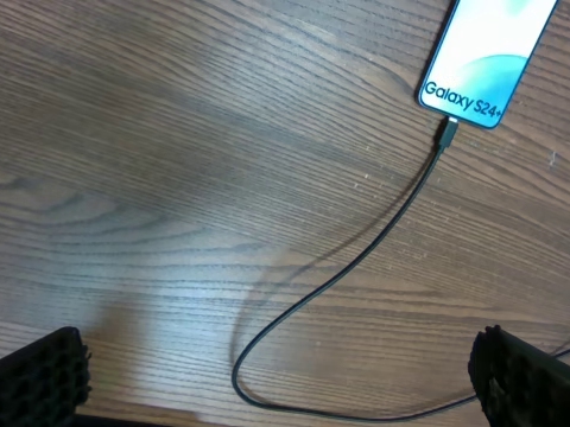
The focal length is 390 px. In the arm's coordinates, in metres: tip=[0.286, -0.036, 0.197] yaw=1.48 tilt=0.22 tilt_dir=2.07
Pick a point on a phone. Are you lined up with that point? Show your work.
Phone: at (496, 27)
Going straight down, the gripper lands at: (220, 169)
Offset right in the picture ≈ 0.200 m
Offset up in the picture ≈ 0.102 m
Picture right, in the arm's axes = (cos(yaw), sin(yaw)) = (cos(1.48), sin(1.48)) = (0.091, 0.996)
Picture up, in the arm's axes = (-sin(yaw), cos(yaw)) = (-0.996, 0.091)
Move = offset right * picture right + offset up * picture up = 0.200 * (0.091, 0.996) + 0.102 * (-0.996, 0.091) = (-0.083, 0.208) m
Goal = tip + move = (0.286, -0.036) + (-0.083, 0.208) = (0.203, 0.172) m
Length of the move = sqrt((-0.083)^2 + 0.208^2) = 0.224 m
Lined up (within 0.02 m)? 0.224 >= 0.02, so no
